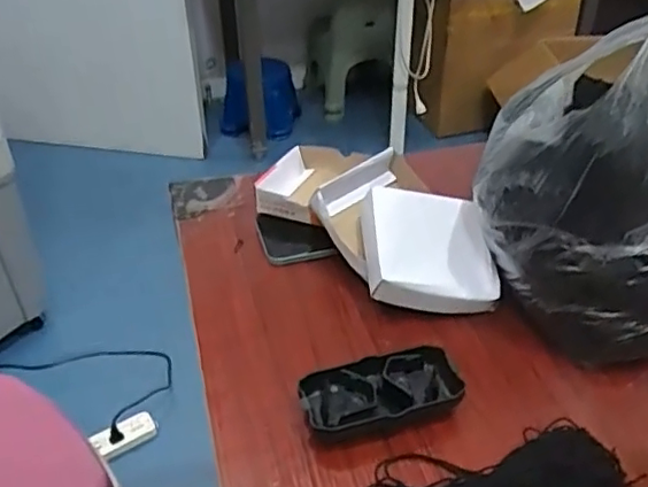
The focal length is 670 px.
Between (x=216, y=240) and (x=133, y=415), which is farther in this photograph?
(x=133, y=415)

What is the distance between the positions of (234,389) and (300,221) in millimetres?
214

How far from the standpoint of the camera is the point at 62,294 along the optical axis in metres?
1.637

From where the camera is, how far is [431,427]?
18.47 inches

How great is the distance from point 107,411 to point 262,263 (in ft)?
3.242

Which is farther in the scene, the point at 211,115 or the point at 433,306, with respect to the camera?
the point at 211,115

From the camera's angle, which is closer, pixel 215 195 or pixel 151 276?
pixel 215 195

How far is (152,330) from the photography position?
152.0 centimetres

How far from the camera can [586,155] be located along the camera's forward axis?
42.2 cm

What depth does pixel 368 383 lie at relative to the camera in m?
0.467

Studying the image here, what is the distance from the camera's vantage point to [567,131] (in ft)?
1.405

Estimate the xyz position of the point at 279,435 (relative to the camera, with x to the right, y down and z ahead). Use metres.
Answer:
(-0.030, 0.131, 0.454)

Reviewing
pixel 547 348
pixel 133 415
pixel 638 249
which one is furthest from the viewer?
pixel 133 415

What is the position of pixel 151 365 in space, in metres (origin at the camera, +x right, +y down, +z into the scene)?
(-0.385, 0.273, 1.491)

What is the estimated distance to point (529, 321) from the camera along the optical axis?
52.8 cm

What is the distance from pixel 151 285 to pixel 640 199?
1.319 metres

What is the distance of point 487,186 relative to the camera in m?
0.500

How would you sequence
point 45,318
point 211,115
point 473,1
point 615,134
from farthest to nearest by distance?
point 211,115
point 473,1
point 45,318
point 615,134

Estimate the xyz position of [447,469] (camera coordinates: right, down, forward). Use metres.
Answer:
(0.080, 0.146, 0.434)

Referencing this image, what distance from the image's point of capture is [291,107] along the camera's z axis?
230.2cm

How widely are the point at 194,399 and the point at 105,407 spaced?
245 mm

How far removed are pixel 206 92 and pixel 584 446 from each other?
7.679ft

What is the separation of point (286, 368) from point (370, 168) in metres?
0.213
